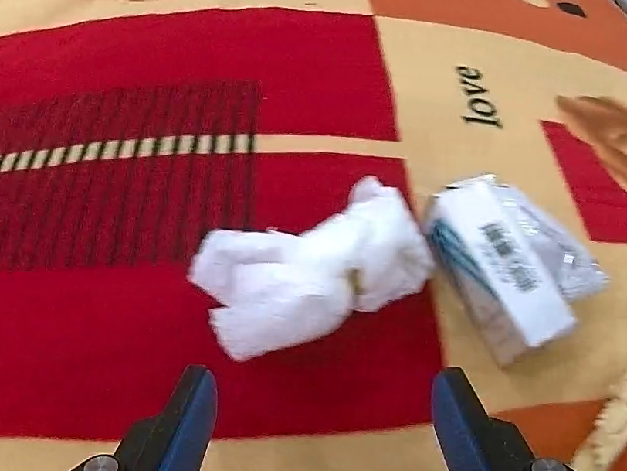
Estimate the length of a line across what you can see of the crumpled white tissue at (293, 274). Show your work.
Physical span ≈ 7.5 cm
Edges: (217, 301), (419, 232)
Span in the image = √((419 - 217)² + (301 - 232)²) = 213 px
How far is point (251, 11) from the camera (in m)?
0.279
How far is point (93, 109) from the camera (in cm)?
21.8
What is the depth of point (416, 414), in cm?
16.8
